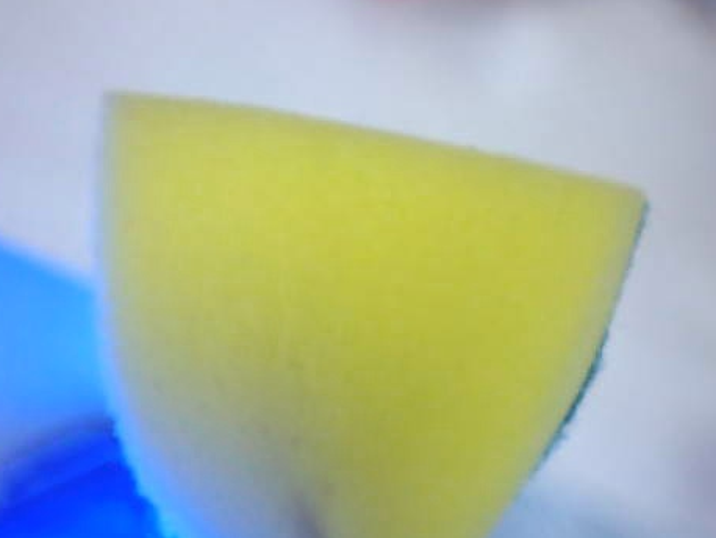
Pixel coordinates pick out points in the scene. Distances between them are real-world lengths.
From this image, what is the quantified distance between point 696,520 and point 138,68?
0.258 m

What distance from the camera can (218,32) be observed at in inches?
9.74

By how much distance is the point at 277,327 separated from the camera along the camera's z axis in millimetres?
93

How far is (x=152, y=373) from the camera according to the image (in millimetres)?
95

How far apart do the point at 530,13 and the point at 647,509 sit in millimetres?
185

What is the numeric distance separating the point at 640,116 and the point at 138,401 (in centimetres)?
20.8

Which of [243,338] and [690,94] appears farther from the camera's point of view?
[690,94]

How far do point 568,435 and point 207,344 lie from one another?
0.196m

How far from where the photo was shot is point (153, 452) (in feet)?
0.298

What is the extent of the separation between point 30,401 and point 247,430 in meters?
0.207

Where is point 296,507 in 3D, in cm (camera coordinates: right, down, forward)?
(-0.7, 2.7, 8.0)

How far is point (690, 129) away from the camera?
243 mm

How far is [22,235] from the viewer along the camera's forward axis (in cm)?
25.5

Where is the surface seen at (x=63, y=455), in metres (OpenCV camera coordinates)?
(-0.105, 0.067, 0.262)

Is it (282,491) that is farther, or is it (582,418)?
(582,418)

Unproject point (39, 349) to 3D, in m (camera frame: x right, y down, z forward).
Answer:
(-0.112, 0.029, 0.260)

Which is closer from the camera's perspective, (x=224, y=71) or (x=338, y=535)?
(x=338, y=535)

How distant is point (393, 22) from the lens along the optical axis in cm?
24.5

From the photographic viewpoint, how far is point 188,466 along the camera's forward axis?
0.286 ft

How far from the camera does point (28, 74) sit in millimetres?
251

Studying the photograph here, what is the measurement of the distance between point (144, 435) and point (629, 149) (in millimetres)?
205
